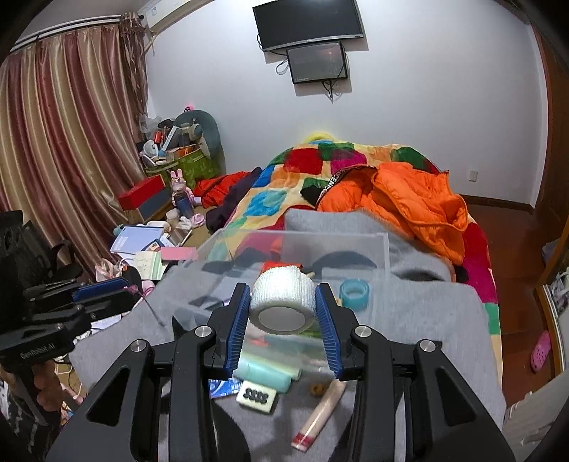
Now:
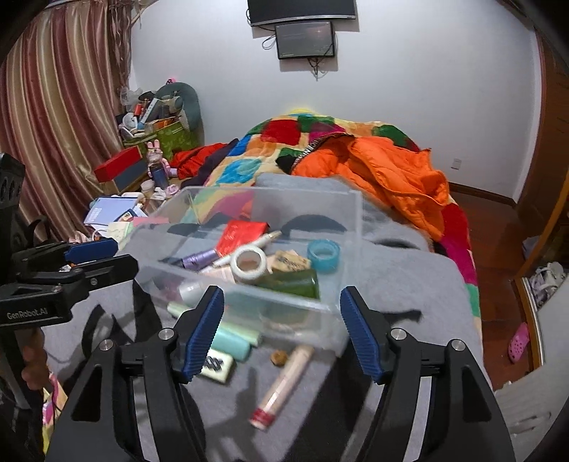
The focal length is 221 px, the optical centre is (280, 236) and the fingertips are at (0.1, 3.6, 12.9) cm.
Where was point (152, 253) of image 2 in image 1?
[190, 292]
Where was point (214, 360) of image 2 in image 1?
[260, 394]
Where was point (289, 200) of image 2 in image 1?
[318, 239]
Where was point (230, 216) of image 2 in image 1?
[261, 251]
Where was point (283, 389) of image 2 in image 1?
[321, 415]
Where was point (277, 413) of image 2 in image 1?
[316, 435]
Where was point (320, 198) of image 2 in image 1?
[349, 237]
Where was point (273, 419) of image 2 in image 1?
[312, 441]
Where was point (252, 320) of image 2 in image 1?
[292, 357]
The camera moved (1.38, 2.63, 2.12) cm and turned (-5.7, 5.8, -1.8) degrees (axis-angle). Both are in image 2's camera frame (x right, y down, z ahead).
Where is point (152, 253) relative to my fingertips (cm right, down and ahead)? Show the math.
Same point in image 1: (190, 292)
Lens distortion: too large to triangulate
Depth by eye ≈ 26.2 cm
Right of the camera ≈ -17.4 cm
Down from the camera ≈ 2.3 cm
From the fingertips = (right, down, depth) - fingertips = (-17.4, 2.3, 26.2) - (0.1, 3.6, 12.9) = (-17.5, -1.3, 13.3) cm
If I closed now, would that point be between the fingertips? no
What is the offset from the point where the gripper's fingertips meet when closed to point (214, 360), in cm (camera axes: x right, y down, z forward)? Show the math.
Same point in image 1: (260, 394)
Lens distortion: too large to triangulate
Depth by eye ≈ 15.5 cm
Right of the camera ≈ -5.4 cm
Down from the camera ≈ 10.3 cm
From the fingertips = (right, down, depth) - fingertips = (-5.4, 10.3, 15.5) - (0.1, 3.6, 12.9) = (-5.5, 6.7, 2.6) cm
If I closed now, would that point be between the fingertips? no
